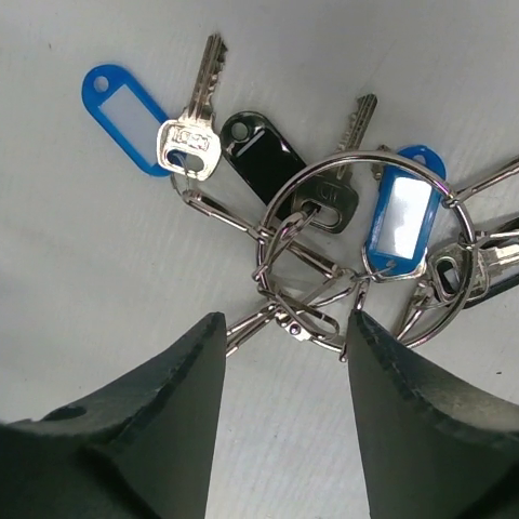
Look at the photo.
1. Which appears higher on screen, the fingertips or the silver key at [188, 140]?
The silver key at [188, 140] is higher in the picture.
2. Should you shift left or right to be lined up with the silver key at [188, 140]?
Pretty sure it's left.
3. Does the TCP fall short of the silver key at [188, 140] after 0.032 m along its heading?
yes
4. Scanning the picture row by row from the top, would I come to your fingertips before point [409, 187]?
No.
